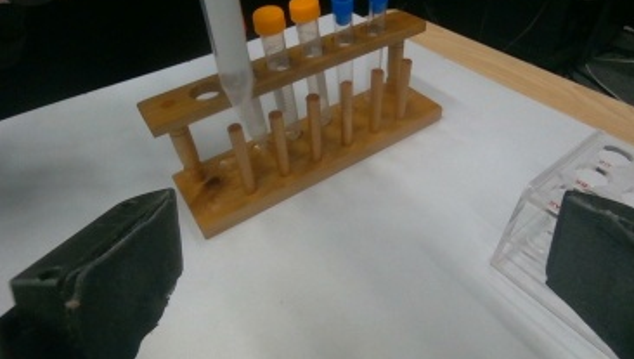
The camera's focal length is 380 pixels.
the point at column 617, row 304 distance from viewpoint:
6.8cm
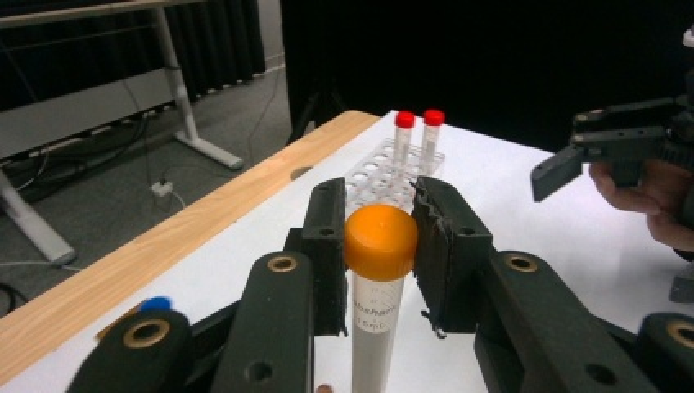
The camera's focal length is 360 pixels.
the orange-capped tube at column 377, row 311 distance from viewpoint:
10.5cm
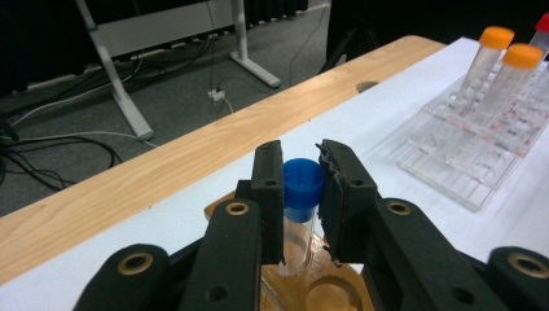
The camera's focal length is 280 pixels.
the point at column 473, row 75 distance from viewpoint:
25.0cm
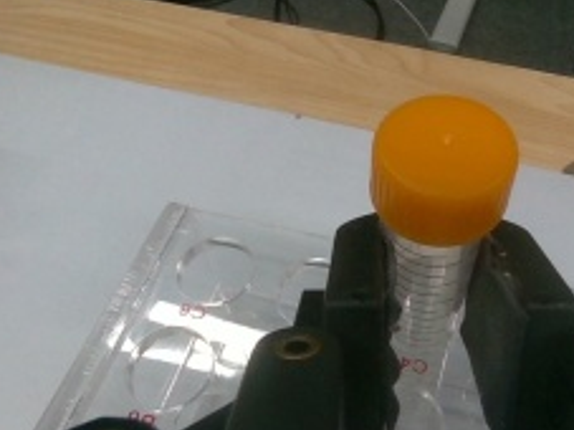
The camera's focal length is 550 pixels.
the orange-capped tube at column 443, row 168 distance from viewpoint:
6.1cm
